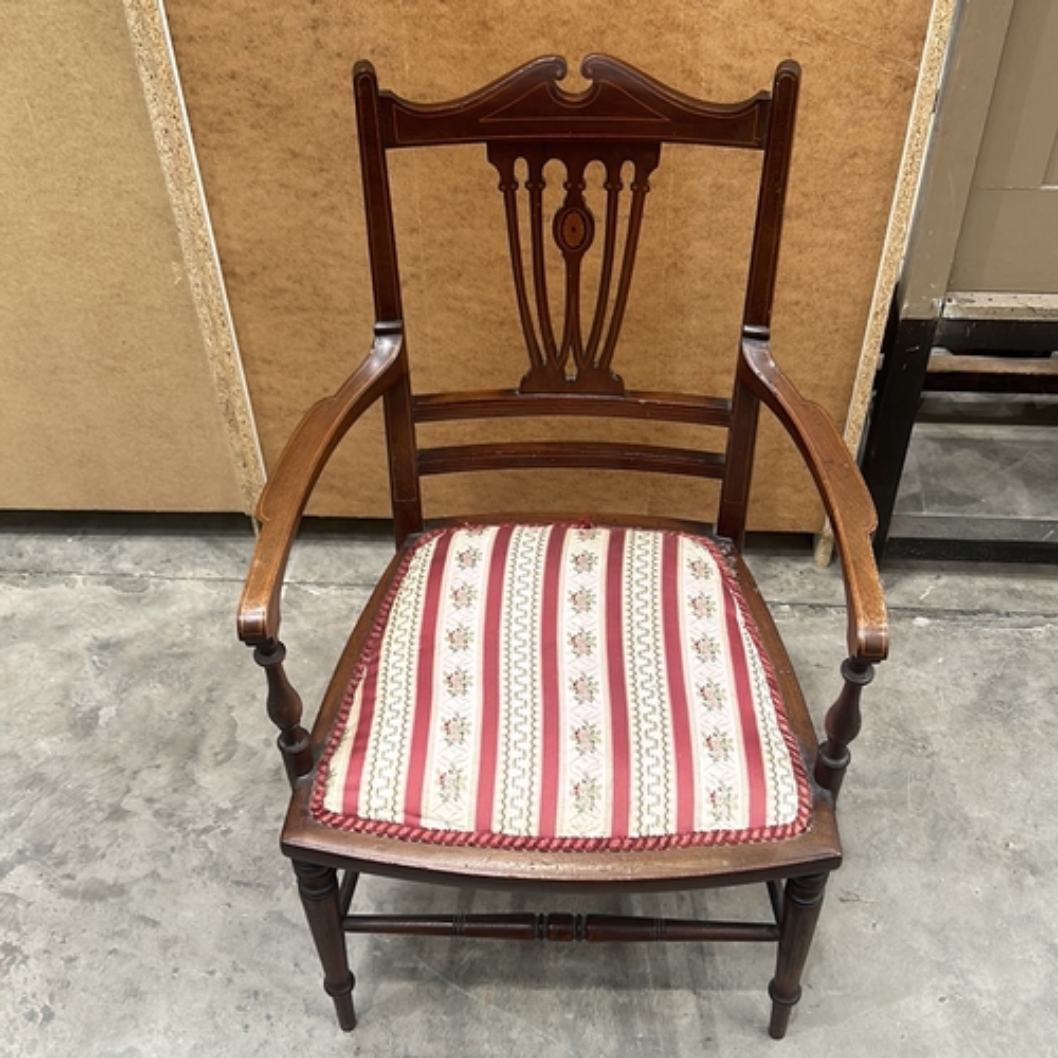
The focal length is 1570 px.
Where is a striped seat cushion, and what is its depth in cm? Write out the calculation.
Location: (563, 699)
Opposite edges: (348, 695), (779, 703)
Size in pixels = √((779 − 348)² + (703 − 695)²) = 431 px
Real size ≈ 39.4 cm
Distance from the camera = focal length × real size / size in pixels = 1570 × 39.4 / 431 = 143.5 cm
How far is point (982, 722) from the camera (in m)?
1.930
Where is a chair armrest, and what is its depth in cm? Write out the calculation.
Location: (832, 489)
Opposite edges: (764, 341), (887, 650)
Size in pixels = √((887 − 764)² + (650 − 341)²) = 333 px
Real size ≈ 29.3 cm
Distance from the camera = focal length × real size / size in pixels = 1570 × 29.3 / 333 = 138.1 cm
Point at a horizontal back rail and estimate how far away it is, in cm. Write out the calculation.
Location: (578, 111)
Opposite edges: (384, 111), (769, 111)
Size in pixels = 769 − 384 = 385 px
Real size ≈ 35.6 cm
Distance from the camera = focal length × real size / size in pixels = 1570 × 35.6 / 385 = 145.2 cm
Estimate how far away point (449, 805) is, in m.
1.365
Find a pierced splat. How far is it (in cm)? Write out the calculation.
Location: (574, 244)
Opposite edges: (570, 390), (576, 147)
Size in pixels = √((576 − 570)² + (390 − 147)²) = 243 px
Real size ≈ 24.5 cm
Distance from the camera = focal length × real size / size in pixels = 1570 × 24.5 / 243 = 158.3 cm
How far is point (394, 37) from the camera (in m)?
1.692
